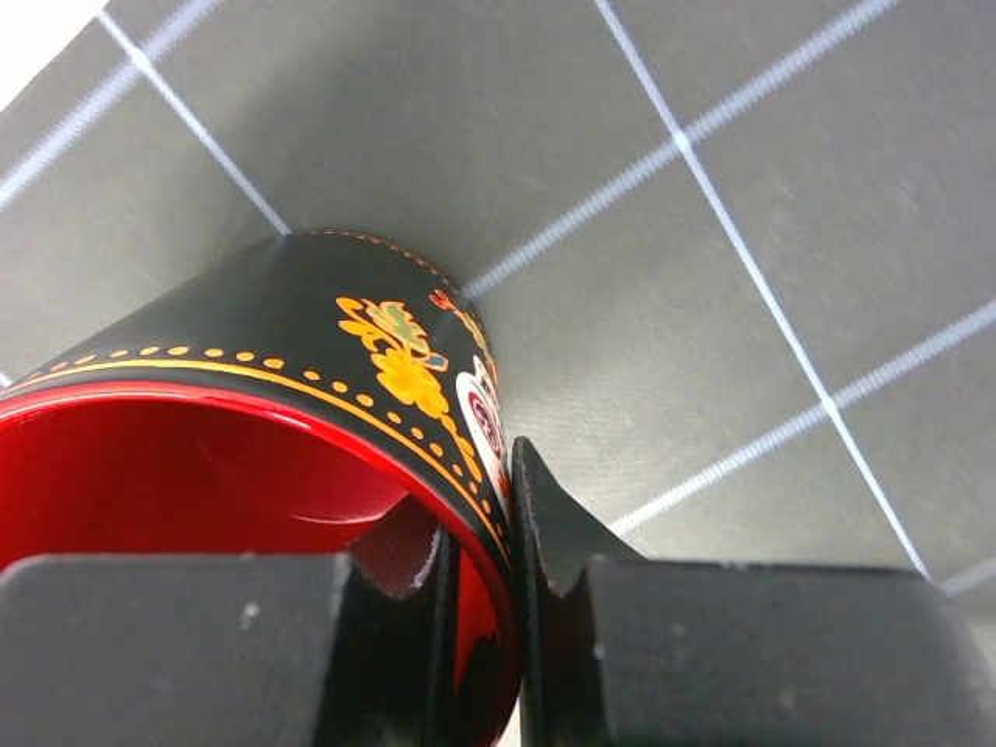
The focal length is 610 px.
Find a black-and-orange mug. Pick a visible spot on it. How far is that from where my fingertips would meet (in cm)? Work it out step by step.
Where the fingertips would meet: at (485, 451), depth ≈ 14.9 cm
Black-and-orange mug: at (305, 388), depth ≈ 8.9 cm
Ahead = object depth - fingertip depth = 8.9 - 14.9 = -6.0 cm
Right of the fingertips ≈ -2.5 cm
Down from the fingertips ≈ -1.7 cm
Total distance = √(ahead² + right² + down²) = √((-6.0)² + (-2.5)² + (-1.7)²) = 6.7 cm
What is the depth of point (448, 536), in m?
0.09
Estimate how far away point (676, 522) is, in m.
0.23
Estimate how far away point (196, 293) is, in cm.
11.5
